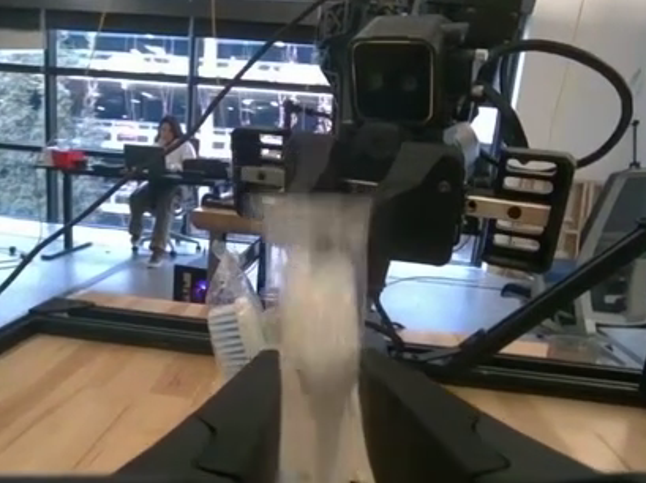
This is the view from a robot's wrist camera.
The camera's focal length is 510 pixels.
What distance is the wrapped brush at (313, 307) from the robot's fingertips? Estimated at 0.013 m.
